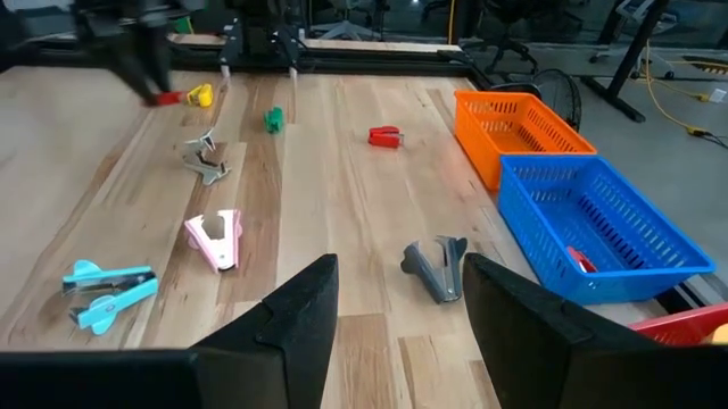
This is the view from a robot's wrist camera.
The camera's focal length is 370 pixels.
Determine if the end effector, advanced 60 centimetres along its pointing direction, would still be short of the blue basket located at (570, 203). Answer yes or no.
No
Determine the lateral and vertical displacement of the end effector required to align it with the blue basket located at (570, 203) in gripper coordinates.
Right 20.4 centimetres / down 8.3 centimetres
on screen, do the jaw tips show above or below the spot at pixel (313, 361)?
Above
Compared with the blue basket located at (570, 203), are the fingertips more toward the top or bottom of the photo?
Bottom
